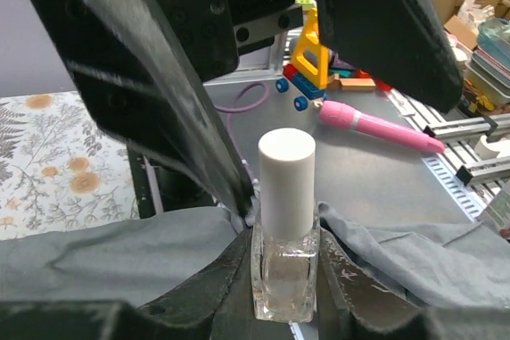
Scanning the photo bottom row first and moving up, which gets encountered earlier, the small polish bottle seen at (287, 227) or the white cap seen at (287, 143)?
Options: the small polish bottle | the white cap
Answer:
the small polish bottle
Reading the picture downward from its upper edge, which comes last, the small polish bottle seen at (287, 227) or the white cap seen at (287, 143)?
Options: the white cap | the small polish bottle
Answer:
the small polish bottle
